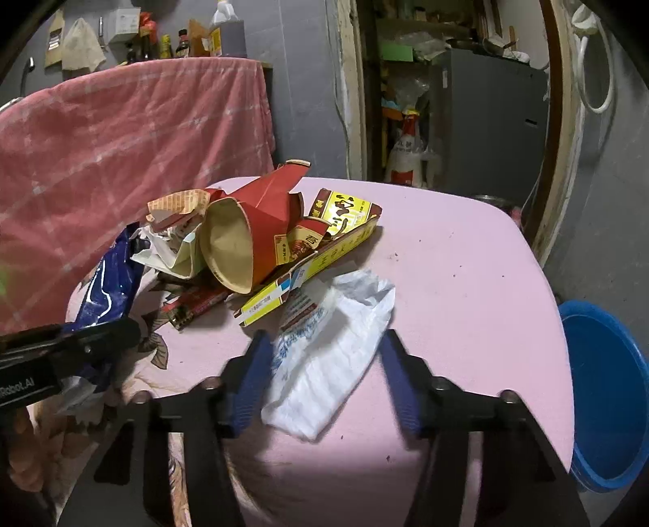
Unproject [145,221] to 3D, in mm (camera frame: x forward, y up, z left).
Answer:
(301, 72, 264)

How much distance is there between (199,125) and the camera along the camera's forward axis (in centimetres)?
36.4

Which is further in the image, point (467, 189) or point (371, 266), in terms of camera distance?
point (467, 189)

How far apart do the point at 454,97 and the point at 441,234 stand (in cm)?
92.4

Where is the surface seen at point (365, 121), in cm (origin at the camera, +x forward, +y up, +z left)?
(64.2, 44.6, -13.0)

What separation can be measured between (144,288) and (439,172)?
1239mm

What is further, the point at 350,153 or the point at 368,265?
the point at 350,153

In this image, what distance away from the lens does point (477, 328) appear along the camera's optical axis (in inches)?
4.81

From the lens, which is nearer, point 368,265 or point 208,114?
point 368,265

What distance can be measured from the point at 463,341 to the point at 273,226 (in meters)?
0.12

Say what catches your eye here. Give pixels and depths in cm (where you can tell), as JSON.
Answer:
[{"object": "grey cabinet", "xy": [486, 121], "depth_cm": 71.8}, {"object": "flattened yellow box", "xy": [320, 259], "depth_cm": 12.9}, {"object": "red paper cup", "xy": [251, 239], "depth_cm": 11.6}, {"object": "red checked cloth", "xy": [121, 133]}, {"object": "blue plastic basin", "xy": [604, 389]}, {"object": "crumpled white plastic wrapper", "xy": [344, 307]}]

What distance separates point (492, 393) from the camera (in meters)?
0.09

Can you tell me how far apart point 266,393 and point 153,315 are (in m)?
0.11

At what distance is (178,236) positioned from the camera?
13.3cm

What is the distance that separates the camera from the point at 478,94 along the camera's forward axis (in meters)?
0.66

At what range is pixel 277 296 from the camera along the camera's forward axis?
10.2 centimetres

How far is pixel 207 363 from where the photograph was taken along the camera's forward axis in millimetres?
119

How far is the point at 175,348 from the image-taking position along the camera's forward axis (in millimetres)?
126
